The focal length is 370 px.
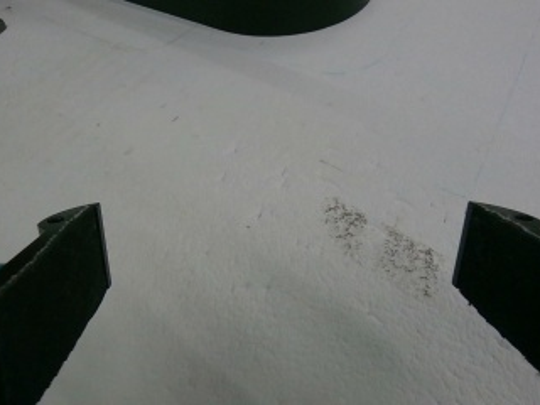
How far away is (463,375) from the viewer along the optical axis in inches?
4.85

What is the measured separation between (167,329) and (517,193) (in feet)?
0.514

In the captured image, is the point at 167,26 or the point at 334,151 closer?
the point at 334,151

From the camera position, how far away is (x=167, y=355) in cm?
12.7

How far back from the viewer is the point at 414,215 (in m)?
0.161

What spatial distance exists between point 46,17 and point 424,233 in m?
0.314

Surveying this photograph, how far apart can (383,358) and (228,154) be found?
0.112 m

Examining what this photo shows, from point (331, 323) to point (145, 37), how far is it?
0.228m

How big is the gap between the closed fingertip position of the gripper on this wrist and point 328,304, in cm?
4.5

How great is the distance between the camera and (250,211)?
16.3cm

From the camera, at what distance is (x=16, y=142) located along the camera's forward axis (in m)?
0.192

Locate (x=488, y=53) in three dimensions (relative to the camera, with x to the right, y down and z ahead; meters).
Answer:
(0.130, -0.090, 0.229)

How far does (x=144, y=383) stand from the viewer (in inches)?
4.76

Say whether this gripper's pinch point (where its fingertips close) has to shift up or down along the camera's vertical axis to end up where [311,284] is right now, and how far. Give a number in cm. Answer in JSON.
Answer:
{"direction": "down", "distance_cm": 2.5}

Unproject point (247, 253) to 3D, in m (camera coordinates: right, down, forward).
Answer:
(-0.010, 0.021, 0.150)

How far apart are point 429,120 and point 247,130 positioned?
94 millimetres

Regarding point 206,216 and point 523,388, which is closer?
point 523,388

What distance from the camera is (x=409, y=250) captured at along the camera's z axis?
0.150 metres

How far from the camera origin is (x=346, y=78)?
0.218 metres

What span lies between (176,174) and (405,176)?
108 mm

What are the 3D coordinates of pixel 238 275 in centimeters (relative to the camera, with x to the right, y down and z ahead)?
(-1.3, 2.9, 14.4)

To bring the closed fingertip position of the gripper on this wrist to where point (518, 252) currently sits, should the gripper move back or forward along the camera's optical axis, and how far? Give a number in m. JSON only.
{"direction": "back", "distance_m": 0.034}

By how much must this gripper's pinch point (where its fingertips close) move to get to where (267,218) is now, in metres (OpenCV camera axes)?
(-0.001, 0.001, 0.048)

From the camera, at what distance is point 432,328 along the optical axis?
13.2 cm

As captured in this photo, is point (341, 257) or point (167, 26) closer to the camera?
point (341, 257)

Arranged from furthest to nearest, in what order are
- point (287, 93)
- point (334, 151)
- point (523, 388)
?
point (287, 93) → point (334, 151) → point (523, 388)

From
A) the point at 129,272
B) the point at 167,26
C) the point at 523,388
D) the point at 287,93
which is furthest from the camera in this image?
the point at 167,26
